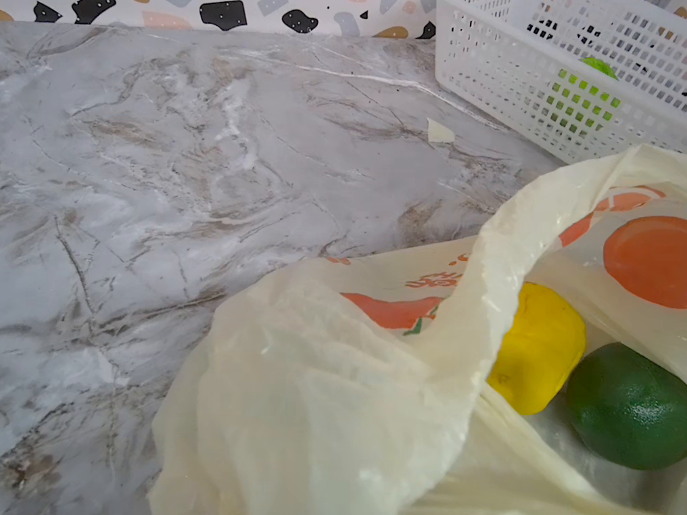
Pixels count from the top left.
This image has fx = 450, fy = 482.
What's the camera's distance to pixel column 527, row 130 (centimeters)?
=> About 48.8 centimeters.
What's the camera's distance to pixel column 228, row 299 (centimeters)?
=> About 29.3 centimeters.
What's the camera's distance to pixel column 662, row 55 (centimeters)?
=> About 54.7 centimeters.
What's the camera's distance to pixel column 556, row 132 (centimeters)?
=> About 46.2 centimeters.
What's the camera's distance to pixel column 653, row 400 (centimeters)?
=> About 24.9 centimeters.
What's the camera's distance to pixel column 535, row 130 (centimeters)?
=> About 48.0 centimeters.
